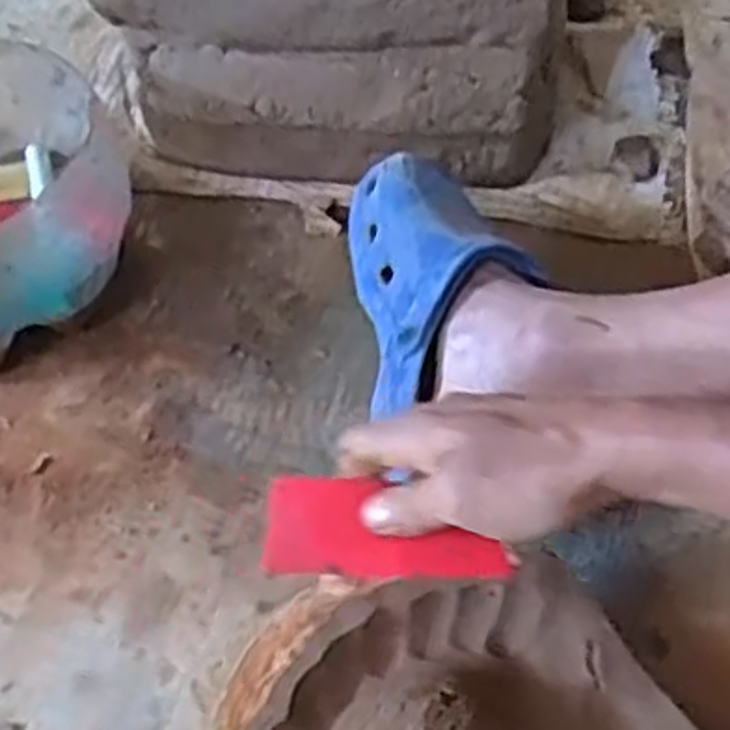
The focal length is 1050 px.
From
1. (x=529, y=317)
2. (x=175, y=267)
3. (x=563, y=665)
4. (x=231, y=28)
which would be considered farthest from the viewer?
(x=175, y=267)

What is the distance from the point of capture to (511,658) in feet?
1.67

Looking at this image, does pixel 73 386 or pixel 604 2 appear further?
pixel 604 2

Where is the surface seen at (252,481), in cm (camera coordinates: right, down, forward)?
(-6.8, 7.1, 64.7)

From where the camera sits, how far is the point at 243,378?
70.4 centimetres

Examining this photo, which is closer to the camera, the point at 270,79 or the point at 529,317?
the point at 529,317

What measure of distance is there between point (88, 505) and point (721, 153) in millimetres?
530

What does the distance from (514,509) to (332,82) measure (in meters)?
0.40

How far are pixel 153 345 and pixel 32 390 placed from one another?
8.4 cm

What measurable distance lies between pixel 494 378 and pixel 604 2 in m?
0.53

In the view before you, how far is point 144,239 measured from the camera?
0.81 m

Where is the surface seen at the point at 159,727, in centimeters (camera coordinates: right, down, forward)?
(-10.7, 18.9, 55.3)

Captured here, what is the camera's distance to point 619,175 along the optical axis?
804 millimetres

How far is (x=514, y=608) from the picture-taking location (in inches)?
20.08

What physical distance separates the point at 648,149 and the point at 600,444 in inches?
18.31

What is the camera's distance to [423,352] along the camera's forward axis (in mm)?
593

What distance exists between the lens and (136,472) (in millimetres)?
661

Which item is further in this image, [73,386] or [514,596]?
[73,386]

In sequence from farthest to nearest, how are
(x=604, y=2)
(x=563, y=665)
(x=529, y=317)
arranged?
(x=604, y=2) → (x=529, y=317) → (x=563, y=665)

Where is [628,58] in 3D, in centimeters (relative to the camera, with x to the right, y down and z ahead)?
(21.8, -25.3, 86.4)

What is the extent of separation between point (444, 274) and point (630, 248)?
218mm

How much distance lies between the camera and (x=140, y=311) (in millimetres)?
757

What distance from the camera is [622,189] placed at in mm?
796
